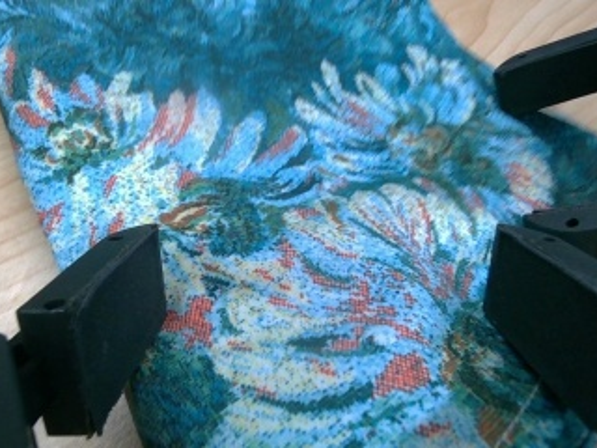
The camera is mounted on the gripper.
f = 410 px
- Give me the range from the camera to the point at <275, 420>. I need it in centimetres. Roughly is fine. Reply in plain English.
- The picture puts the point at <275, 420> at a depth of 7 centimetres.
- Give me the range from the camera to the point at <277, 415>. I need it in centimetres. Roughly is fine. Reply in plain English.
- The picture puts the point at <277, 415> at a depth of 7 centimetres.
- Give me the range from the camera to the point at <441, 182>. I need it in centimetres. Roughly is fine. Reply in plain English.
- The picture puts the point at <441, 182> at a depth of 14 centimetres.
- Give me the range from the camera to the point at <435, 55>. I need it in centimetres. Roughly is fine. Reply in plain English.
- The picture puts the point at <435, 55> at a depth of 18 centimetres.
